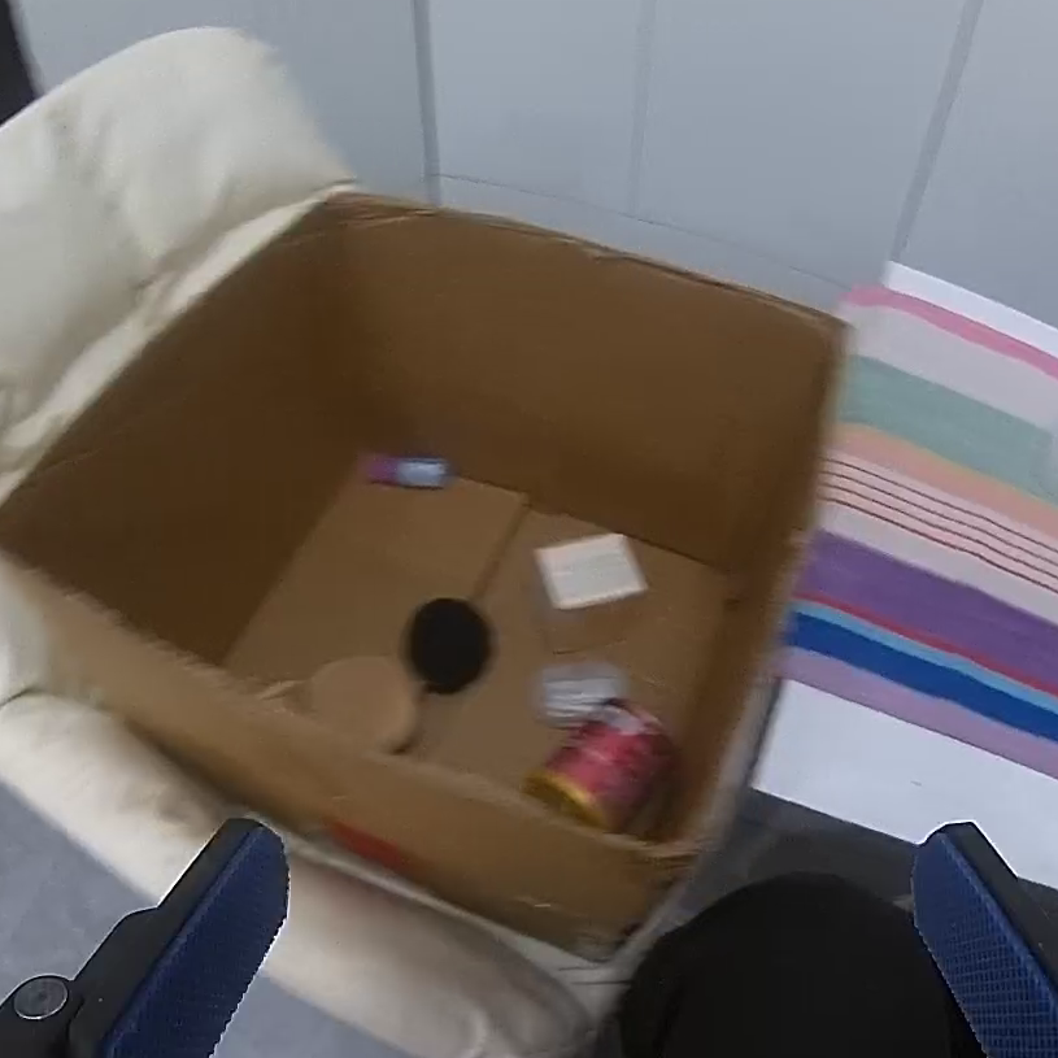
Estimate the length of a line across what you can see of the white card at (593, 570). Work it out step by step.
True span ~ 5.6 cm
Opposite edges: (543, 583), (636, 560)
Span in pixels = sqrt((636 - 543)**2 + (583 - 560)**2) = 96 px
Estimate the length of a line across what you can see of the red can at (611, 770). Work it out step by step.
True span ~ 5.5 cm
Opposite edges: (568, 736), (650, 801)
Span in pixels = sqrt((650 - 568)**2 + (801 - 736)**2) = 105 px
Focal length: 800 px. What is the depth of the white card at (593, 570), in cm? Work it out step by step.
Distance = focal length * true span / span in pixels = 800 * 5.6 / 96 = 46.7 cm
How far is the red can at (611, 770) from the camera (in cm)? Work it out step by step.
Distance = focal length * true span / span in pixels = 800 * 5.5 / 105 = 41.9 cm
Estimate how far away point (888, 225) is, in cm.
112.5
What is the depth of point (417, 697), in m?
0.451
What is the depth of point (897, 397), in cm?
57.7
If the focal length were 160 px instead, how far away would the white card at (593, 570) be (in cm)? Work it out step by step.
Distance = focal length * true span / span in pixels = 160 * 5.6 / 96 = 9.3 cm
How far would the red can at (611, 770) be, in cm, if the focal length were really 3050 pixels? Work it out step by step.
Distance = focal length * true span / span in pixels = 3050 * 5.5 / 105 = 159.8 cm
